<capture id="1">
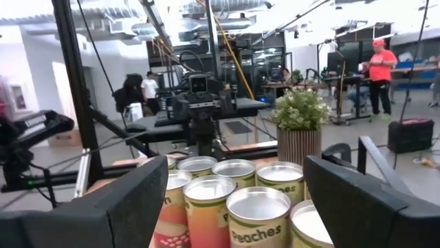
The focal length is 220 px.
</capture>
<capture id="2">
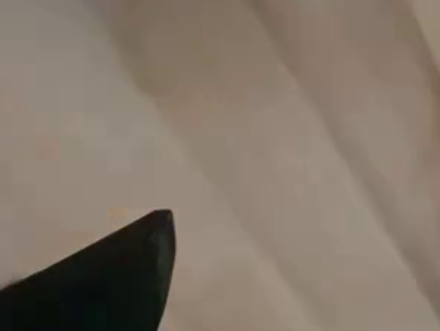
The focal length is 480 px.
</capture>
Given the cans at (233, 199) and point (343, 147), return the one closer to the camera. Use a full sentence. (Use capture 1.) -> Depth-wise, of the cans at (233, 199) and point (343, 147), the nearer is the cans at (233, 199).
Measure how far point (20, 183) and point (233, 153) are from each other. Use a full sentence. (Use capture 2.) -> Taking depth into account, point (20, 183) and point (233, 153) are 8 cm apart.
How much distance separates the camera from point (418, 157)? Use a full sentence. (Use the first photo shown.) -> Along the camera's viewing axis, point (418, 157) is 259 cm out.
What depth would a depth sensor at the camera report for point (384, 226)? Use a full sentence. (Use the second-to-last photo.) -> Point (384, 226) has a depth from the camera of 6 cm.
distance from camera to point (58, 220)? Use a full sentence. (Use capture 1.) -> In camera coordinates, point (58, 220) has a depth of 4 cm.
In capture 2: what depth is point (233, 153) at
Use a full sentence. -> The depth of point (233, 153) is 17 cm.
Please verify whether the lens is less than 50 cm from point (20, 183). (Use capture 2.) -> yes
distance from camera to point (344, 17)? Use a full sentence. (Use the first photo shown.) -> The camera sees point (344, 17) at a depth of 449 cm.
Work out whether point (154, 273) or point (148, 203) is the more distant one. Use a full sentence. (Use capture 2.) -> Of point (154, 273) and point (148, 203), the camera is farther from point (148, 203).
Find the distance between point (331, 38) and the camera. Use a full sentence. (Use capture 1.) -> Seen from the camera, point (331, 38) lies at a depth of 442 cm.
